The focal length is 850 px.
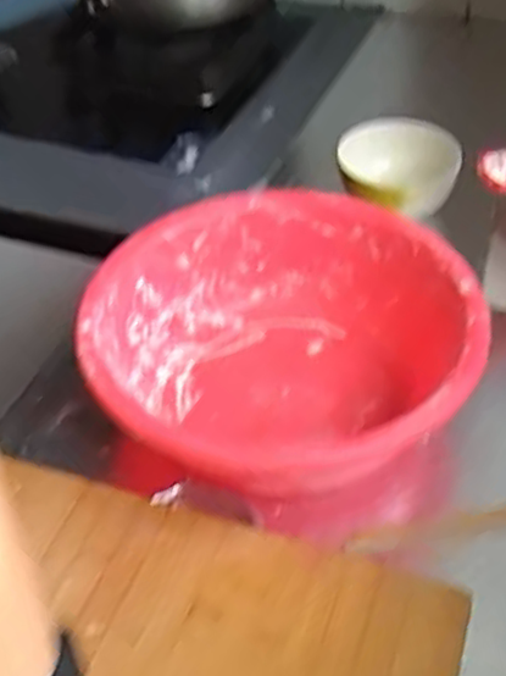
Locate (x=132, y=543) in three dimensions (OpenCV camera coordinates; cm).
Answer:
(-7.4, 12.6, 51.8)

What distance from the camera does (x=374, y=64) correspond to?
3.898ft

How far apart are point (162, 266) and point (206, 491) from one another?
0.182 metres

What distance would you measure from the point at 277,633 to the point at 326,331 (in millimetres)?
272

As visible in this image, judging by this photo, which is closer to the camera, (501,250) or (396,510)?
(396,510)

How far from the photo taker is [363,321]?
672 mm

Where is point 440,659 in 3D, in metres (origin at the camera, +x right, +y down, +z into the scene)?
(0.102, 0.175, 0.455)

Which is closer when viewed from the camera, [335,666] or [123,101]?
[335,666]

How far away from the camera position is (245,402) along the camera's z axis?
2.067 feet

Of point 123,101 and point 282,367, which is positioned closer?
point 282,367

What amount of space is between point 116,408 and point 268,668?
173 millimetres

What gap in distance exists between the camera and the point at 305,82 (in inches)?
51.83

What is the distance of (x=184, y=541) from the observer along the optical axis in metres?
0.517

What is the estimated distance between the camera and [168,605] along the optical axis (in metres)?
0.491

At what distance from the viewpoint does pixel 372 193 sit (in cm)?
72.8

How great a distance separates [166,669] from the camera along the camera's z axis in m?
0.469

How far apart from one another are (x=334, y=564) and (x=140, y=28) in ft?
2.399

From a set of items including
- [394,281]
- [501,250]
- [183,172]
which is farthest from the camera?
[183,172]

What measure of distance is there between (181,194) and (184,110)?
0.185m

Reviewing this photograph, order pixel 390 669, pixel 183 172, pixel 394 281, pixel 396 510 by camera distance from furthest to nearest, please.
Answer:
pixel 183 172, pixel 394 281, pixel 396 510, pixel 390 669

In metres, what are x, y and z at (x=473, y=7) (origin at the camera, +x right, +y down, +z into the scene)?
(0.295, -0.440, 1.142)

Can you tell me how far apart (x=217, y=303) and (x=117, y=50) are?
18.48 inches

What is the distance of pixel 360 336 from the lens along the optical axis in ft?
2.210
